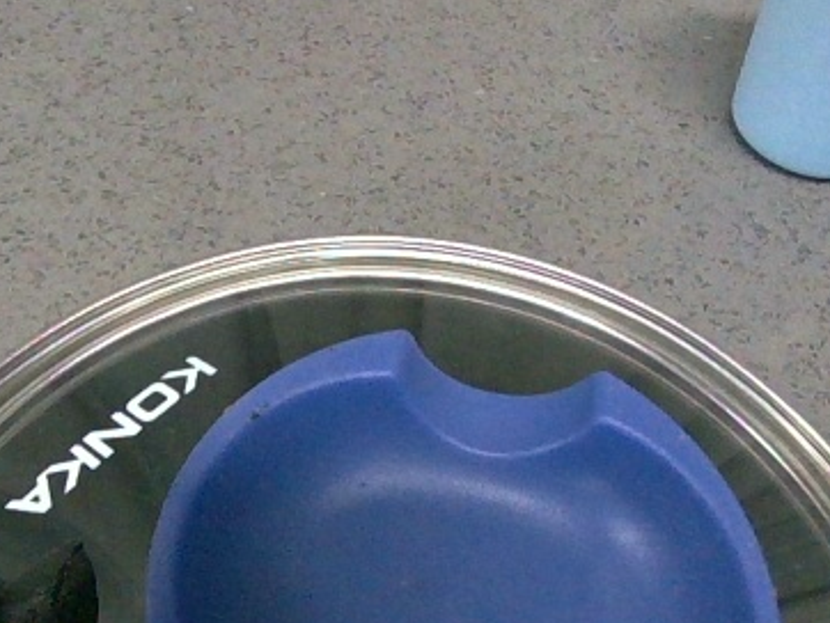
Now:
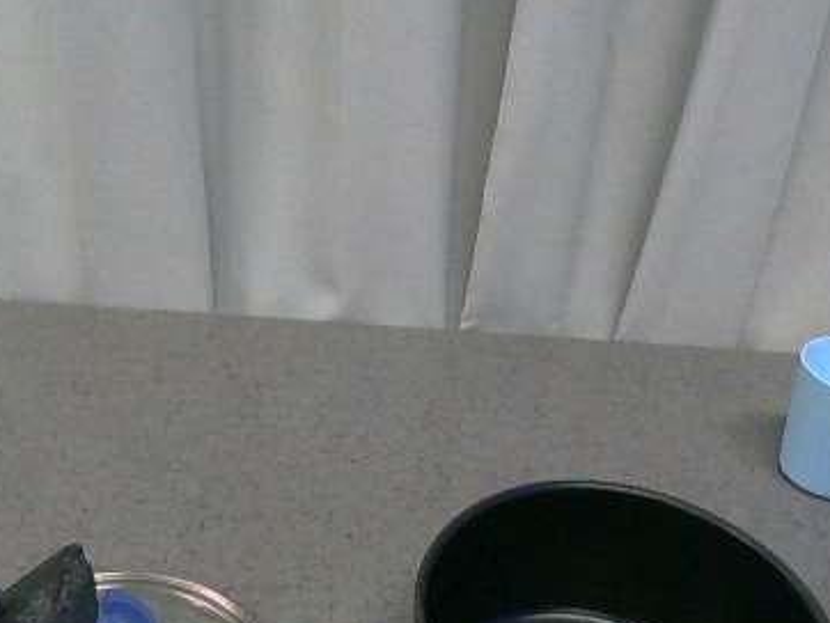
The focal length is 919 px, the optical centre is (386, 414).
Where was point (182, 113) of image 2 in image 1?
out of view
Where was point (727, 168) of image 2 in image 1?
out of view
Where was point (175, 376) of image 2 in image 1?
out of view
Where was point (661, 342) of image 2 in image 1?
out of view
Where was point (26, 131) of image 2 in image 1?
out of view
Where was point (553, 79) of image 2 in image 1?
out of view
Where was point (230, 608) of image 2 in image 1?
out of view
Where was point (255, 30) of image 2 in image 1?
out of view
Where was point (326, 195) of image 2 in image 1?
out of view
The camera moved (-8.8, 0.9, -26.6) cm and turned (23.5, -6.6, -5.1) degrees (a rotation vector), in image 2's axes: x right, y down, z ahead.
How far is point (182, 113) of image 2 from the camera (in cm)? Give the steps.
Same point in image 1: out of view, so can't triangulate
Depth ≈ 64.2 cm
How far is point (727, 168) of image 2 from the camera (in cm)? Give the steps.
Same point in image 1: out of view, so can't triangulate
Depth ≈ 63.9 cm
